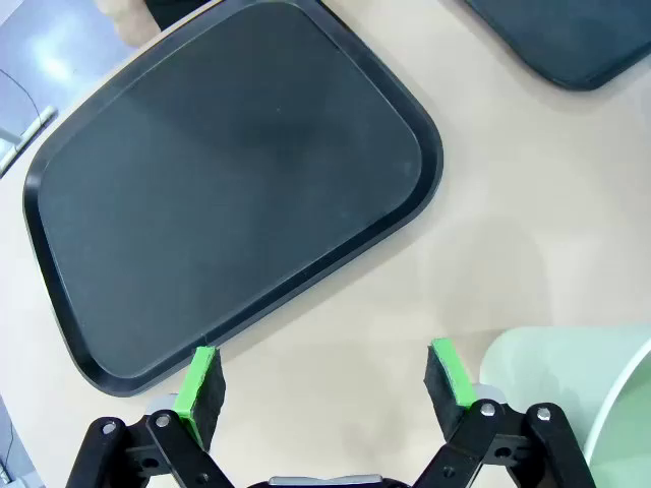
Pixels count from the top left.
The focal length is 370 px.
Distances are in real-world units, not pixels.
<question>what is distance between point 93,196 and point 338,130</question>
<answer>around 22.1 cm</answer>
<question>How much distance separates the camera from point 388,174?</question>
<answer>around 25.7 cm</answer>
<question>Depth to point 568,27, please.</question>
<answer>around 25.8 cm</answer>
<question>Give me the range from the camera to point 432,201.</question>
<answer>around 25.4 cm</answer>
